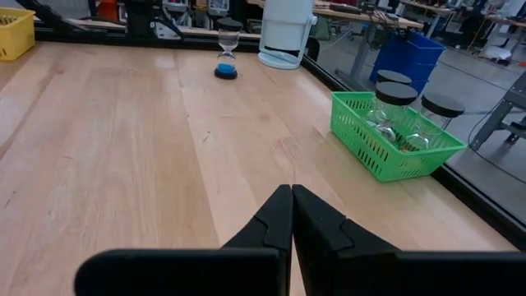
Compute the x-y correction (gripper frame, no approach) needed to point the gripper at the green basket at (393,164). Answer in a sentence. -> Aligning the claw with the green basket at (393,164) in the end effector's frame takes 13.7 cm right and 6.9 cm down.
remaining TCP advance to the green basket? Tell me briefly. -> 18.6 cm in the pointing direction.
